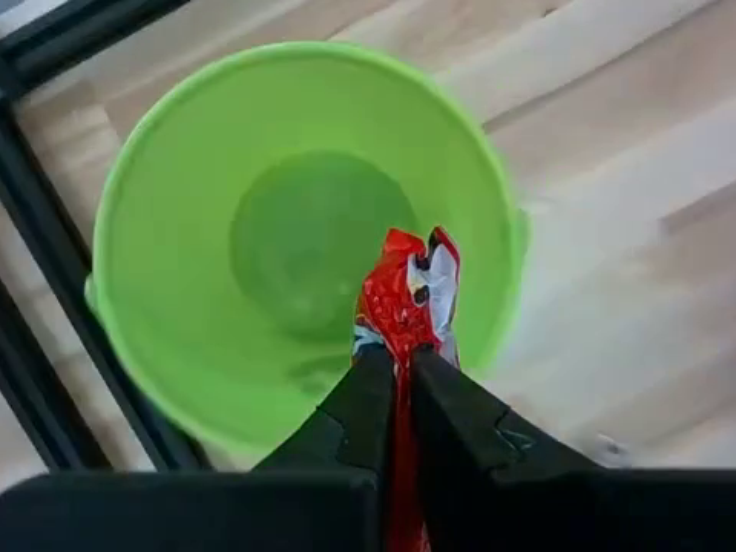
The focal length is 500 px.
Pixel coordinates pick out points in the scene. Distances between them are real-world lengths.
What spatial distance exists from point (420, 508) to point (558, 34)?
276 millimetres

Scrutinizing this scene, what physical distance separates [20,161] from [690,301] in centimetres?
38.4

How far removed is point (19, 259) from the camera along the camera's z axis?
0.907ft

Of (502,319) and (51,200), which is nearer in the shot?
(502,319)

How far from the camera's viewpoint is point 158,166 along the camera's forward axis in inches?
7.08

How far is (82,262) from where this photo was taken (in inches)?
10.54

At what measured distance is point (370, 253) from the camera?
28.1 centimetres

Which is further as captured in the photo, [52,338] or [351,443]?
[52,338]

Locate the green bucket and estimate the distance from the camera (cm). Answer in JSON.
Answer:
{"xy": [166, 183], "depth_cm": 19.0}

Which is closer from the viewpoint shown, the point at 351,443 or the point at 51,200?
the point at 351,443

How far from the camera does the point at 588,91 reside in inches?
11.08

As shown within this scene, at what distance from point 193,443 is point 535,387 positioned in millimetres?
204

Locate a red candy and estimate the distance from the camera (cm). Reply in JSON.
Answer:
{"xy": [405, 299], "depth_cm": 11.5}

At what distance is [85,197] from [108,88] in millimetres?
62

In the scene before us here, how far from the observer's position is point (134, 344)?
0.581 feet

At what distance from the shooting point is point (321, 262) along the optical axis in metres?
0.282

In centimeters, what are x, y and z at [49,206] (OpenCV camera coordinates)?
(-17.4, -3.8, 26.4)

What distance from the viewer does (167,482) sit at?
0.115 ft

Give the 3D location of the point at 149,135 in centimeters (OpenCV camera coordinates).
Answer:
(-7.5, -4.8, 16.8)
